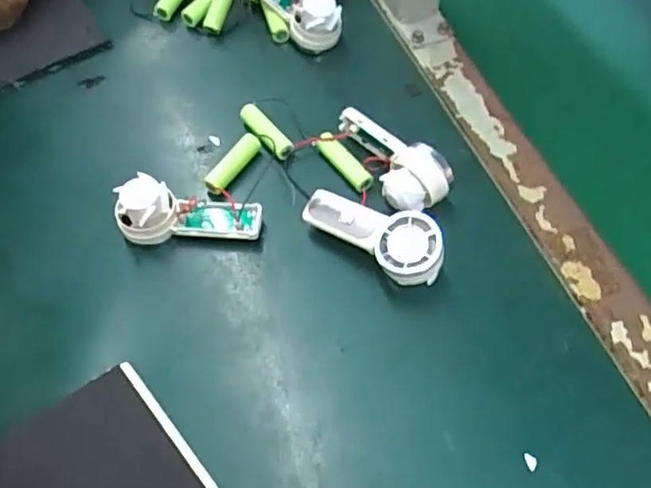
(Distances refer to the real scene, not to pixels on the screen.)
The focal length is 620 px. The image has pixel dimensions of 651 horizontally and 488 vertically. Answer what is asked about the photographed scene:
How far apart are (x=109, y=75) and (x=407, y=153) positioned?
27.2 centimetres

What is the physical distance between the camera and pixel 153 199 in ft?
1.306

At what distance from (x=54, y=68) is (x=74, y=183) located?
123 mm

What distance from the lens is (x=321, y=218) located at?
15.85 inches

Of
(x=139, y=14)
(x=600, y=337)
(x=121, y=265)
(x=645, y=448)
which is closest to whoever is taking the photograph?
(x=645, y=448)

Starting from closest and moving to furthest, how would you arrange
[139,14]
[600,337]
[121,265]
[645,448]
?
[645,448] < [600,337] < [121,265] < [139,14]

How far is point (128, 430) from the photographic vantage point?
1.174 feet

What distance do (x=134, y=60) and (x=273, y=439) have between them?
35.0 cm

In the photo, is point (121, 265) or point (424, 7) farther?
point (424, 7)

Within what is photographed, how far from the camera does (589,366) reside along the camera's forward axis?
359 mm

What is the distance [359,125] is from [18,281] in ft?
0.825

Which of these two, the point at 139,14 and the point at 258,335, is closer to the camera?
the point at 258,335

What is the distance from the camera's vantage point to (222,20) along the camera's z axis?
1.753 ft

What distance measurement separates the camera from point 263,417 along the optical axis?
1.149ft

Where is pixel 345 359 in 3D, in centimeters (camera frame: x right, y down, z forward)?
(1.2, 6.8, 36.6)

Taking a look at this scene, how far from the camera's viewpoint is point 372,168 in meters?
0.427

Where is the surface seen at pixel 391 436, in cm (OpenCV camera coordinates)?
(3.7, 10.8, 34.5)

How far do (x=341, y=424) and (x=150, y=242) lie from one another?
0.175m

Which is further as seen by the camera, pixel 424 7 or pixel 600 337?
pixel 424 7

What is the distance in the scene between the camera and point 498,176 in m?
0.435

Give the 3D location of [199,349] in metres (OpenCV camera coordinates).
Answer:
(-0.076, 0.064, 0.373)

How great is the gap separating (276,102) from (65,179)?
6.59 inches

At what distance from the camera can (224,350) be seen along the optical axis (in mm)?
373
